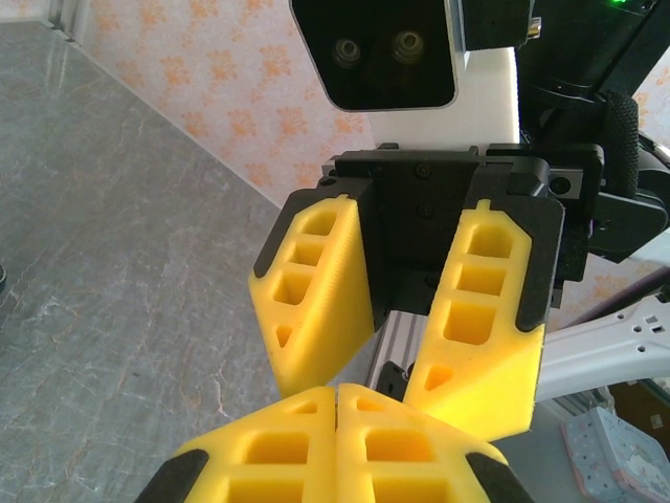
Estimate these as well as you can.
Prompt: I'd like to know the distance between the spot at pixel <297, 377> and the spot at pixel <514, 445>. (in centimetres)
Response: 64.4 centimetres

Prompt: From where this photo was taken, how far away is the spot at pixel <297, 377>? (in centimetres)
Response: 10.5 centimetres

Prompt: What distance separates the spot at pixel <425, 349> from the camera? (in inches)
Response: 3.7 inches

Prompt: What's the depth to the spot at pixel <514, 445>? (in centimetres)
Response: 61.9 centimetres

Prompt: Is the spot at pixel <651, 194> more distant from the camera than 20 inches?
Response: no

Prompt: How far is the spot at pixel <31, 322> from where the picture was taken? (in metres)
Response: 0.367 metres

